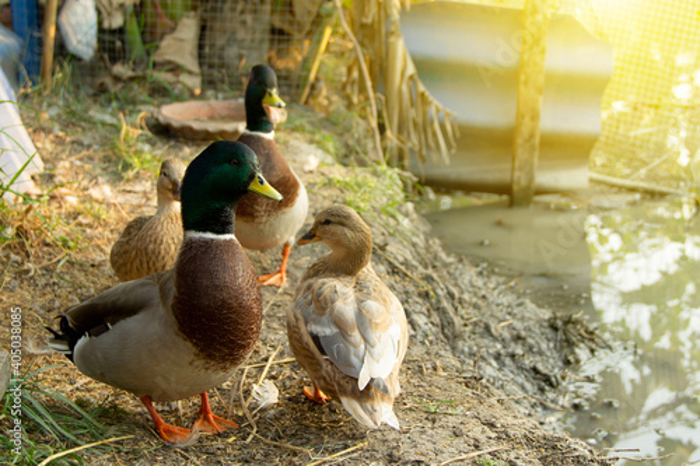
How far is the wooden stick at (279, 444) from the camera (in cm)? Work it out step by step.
Opposite edges: (249, 435), (310, 453)
Actual size ≈ 23.2 cm
Size in the image = √((310 - 249)² + (453 - 435)²) = 64 px
Focal length ≈ 700 px
Depth = focal length × actual size / size in the image = 700 × 23.2 / 64 = 253.8 cm
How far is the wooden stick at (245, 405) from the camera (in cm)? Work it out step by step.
Opposite edges: (243, 372), (252, 437)
Actual size ≈ 26.7 cm
Size in the image = √((252 - 243)² + (437 - 372)²) = 66 px
Depth = focal length × actual size / size in the image = 700 × 26.7 / 66 = 283.2 cm
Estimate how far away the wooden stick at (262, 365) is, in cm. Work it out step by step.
Opposite edges: (244, 366), (295, 359)
Actual size ≈ 23.6 cm
Size in the image = √((295 - 244)² + (366 - 359)²) = 51 px
Depth = focal length × actual size / size in the image = 700 × 23.6 / 51 = 323.9 cm
